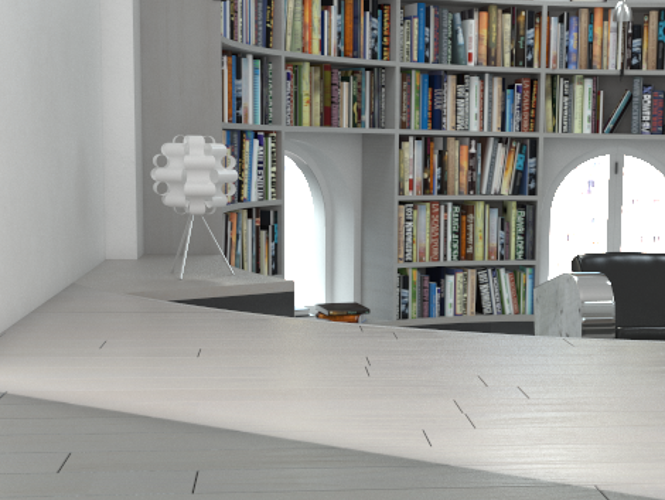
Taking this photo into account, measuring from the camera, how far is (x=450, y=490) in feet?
6.07

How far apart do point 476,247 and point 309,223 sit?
70.4ft

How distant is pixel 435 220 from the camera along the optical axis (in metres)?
7.43

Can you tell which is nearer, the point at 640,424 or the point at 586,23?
the point at 640,424

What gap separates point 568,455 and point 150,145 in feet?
12.8

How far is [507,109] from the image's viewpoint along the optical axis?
297 inches

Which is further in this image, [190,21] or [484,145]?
[484,145]

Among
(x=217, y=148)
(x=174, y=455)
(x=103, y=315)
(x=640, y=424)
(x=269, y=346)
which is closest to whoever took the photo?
(x=174, y=455)

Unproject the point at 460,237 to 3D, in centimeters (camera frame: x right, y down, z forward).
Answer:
(77, -8, 755)

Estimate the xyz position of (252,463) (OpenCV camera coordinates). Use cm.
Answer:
(-13, 34, 202)

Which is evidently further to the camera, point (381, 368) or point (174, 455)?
point (381, 368)

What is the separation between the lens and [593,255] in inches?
229

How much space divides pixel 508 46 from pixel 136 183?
290 cm

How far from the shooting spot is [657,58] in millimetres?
7479

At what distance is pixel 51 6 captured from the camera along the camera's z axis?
420 cm

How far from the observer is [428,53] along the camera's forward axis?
24.2ft

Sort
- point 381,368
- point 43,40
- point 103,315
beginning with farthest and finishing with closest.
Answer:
1. point 43,40
2. point 103,315
3. point 381,368

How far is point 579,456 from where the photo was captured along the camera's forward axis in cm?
205

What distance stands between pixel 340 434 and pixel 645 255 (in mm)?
3922

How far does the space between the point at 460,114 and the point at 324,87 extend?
94cm

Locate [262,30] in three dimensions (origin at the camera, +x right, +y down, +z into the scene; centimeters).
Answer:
(-35, -111, 651)

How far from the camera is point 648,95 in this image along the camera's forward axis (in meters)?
7.42

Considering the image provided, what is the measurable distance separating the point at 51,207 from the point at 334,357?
1505mm
